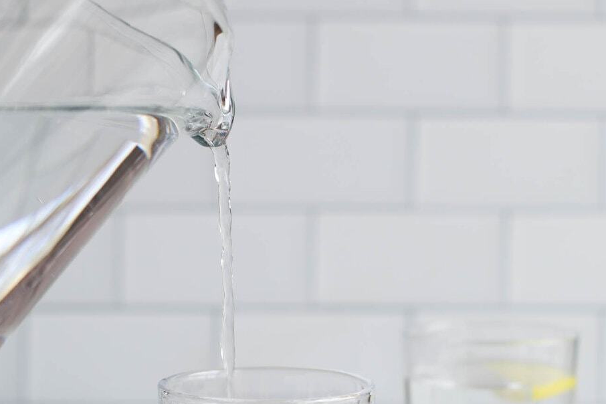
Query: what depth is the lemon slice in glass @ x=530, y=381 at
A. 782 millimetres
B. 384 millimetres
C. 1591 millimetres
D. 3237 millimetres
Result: A. 782 millimetres
